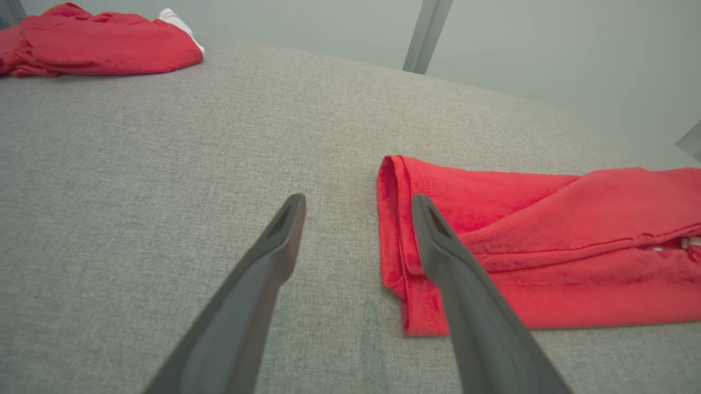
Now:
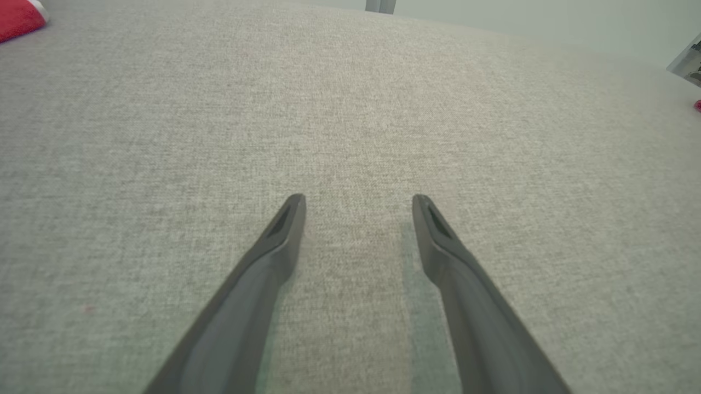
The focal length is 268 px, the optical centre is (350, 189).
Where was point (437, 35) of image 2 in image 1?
[454, 95]
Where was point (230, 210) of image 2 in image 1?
[320, 178]
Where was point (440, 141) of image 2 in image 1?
[441, 162]
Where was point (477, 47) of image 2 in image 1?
[482, 106]
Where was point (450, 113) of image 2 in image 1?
[451, 146]
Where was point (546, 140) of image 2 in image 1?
[514, 171]
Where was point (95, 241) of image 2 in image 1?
[256, 181]
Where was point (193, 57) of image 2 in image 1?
[295, 94]
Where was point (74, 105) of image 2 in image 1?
[234, 114]
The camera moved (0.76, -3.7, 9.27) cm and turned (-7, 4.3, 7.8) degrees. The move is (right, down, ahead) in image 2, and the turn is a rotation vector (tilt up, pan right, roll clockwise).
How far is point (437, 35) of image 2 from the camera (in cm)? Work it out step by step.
In image 1: (454, 95)
Lens distortion: small
Without the rotation = (454, 95) rotated by (7, -4.3, -7.8) degrees = (420, 47)
Parallax in x = 420 − 437 = -17 px
Pixels from centre = 420 − 350 = 70 px
Depth = (focal length × move right − pixels from centre × move ahead) / parallax = (268 × 0.76 − 70 × 9.27) / (-17) = (203.68 − 648.9) / (-17) = -445.22 / (-17) = 26.2 cm
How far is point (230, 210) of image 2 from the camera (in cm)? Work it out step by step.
In image 1: (320, 178)
Lens distortion: small
Without the rotation = (320, 178) rotated by (7, -4.3, -7.8) degrees = (295, 150)
Parallax in x = 295 − 230 = 65 px
Pixels from centre = 295 − 350 = -55 px
Depth = (focal length × move right − pixels from centre × move ahead) / parallax = (268 × 0.76 − (-55) × 9.27) / 65 = (203.68 − (-509.85)) / 65 = 713.53 / 65 = 11.0 cm
